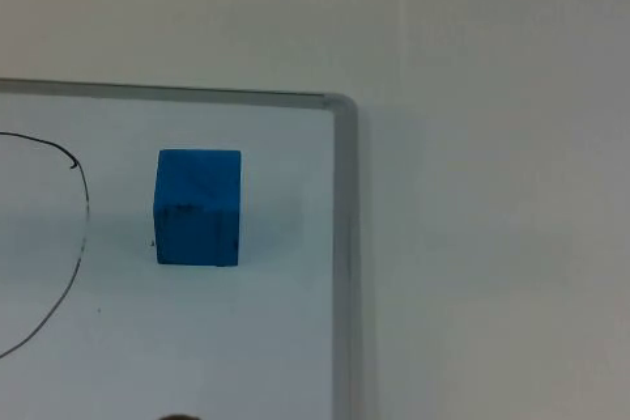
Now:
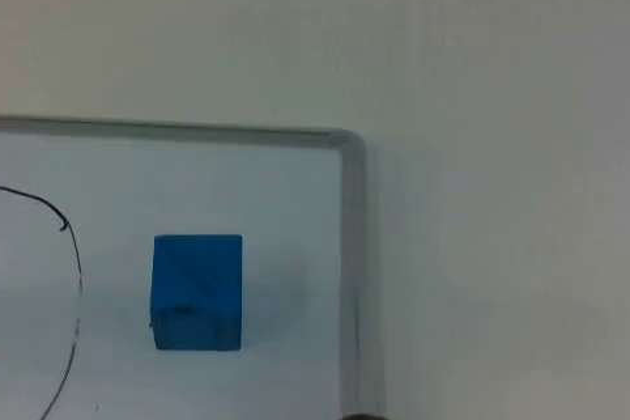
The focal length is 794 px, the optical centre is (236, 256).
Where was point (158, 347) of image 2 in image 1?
[160, 261]
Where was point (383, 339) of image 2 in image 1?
[375, 259]
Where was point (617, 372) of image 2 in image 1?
[600, 287]
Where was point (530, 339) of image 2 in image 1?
[515, 260]
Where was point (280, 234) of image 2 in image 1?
[278, 174]
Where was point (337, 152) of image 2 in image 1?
[331, 113]
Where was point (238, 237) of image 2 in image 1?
[237, 152]
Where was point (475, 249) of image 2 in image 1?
[462, 188]
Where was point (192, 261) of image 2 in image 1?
[194, 170]
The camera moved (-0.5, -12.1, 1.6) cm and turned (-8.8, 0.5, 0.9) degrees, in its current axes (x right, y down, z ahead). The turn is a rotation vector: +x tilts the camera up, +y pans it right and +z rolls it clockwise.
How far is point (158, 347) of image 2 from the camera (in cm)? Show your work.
In image 1: (160, 261)
Lens distortion: small
Without the rotation = (160, 261) rotated by (8.8, -0.5, -0.9) degrees = (151, 139)
Disparity in y = 139 - 347 = -208 px
Pixels from centre = 139 - 256 = -117 px
Depth = (focal length * move down - pixels from centre * move ahead) / disparity = (794 * (-12.1) - (-117) * 1.6) / (-208) = (-9607.4 - (-187.2)) / (-208) = -9420.2 / (-208) = 45.3 cm
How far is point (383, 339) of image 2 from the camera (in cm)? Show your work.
In image 1: (375, 259)
Lens distortion: small
Without the rotation = (375, 259) rotated by (8.8, -0.5, -0.9) degrees = (368, 134)
Disparity in y = 134 - 339 = -205 px
Pixels from centre = 134 - 256 = -122 px
Depth = (focal length * move down - pixels from centre * move ahead) / disparity = (794 * (-12.1) - (-122) * 1.6) / (-205) = (-9607.4 - (-195.2)) / (-205) = -9412.2 / (-205) = 45.9 cm
